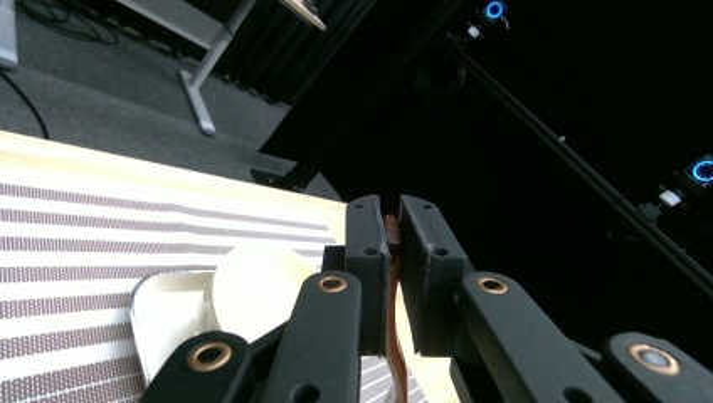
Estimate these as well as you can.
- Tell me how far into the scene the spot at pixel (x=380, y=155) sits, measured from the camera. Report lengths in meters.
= 1.657
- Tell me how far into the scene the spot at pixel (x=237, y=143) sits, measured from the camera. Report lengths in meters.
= 1.909
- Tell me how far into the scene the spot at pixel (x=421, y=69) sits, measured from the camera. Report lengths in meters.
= 1.570
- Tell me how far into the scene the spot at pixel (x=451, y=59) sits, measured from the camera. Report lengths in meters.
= 1.483
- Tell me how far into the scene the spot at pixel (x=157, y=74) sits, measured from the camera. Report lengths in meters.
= 1.835
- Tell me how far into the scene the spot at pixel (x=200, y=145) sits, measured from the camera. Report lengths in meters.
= 1.668
